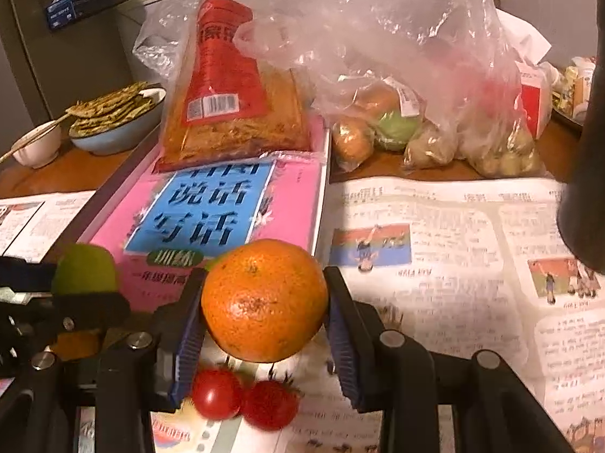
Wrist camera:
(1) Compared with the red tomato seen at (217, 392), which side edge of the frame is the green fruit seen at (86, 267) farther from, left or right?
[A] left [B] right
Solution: B
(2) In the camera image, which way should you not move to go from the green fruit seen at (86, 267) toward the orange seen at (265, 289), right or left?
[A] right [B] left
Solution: B
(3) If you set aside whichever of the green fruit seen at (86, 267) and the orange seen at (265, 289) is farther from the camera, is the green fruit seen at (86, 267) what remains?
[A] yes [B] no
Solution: B
